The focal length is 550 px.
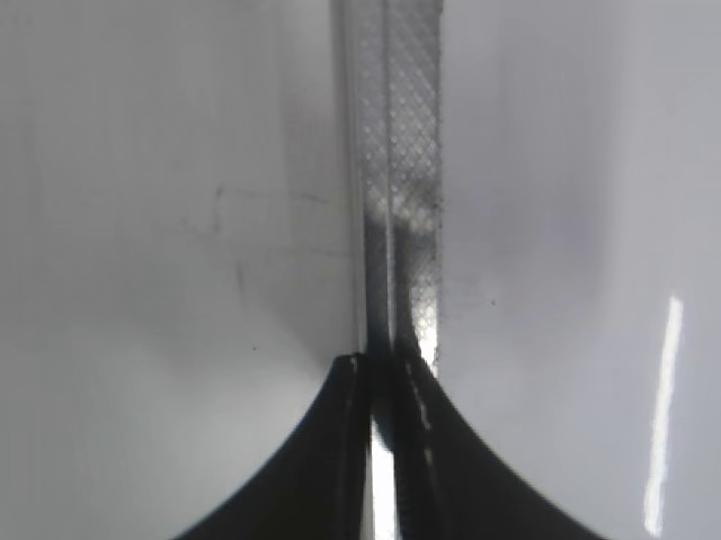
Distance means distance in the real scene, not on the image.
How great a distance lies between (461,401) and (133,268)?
0.259 feet

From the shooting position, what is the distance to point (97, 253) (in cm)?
11.6

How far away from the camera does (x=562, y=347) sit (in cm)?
12.8

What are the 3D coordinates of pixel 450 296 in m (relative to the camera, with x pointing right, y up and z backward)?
(0.020, -0.010, -0.122)

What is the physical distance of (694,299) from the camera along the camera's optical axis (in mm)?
128

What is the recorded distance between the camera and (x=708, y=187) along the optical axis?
0.121 m

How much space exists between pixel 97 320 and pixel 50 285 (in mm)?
12

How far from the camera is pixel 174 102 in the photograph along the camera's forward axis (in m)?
0.110

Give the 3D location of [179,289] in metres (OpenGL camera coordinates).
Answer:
(-0.039, -0.008, -0.119)

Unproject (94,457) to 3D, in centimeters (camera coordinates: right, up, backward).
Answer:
(-6.1, -4.7, -12.8)

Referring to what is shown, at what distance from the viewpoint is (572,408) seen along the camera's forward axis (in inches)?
5.23

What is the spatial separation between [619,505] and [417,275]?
0.083 m

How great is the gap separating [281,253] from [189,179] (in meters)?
0.024

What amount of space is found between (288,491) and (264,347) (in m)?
0.055

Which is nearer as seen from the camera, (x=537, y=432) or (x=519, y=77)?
(x=519, y=77)

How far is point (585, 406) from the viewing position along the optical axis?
13.3 centimetres

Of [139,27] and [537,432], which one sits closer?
[139,27]

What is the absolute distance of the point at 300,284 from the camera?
0.120 m

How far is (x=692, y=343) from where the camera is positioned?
131 mm
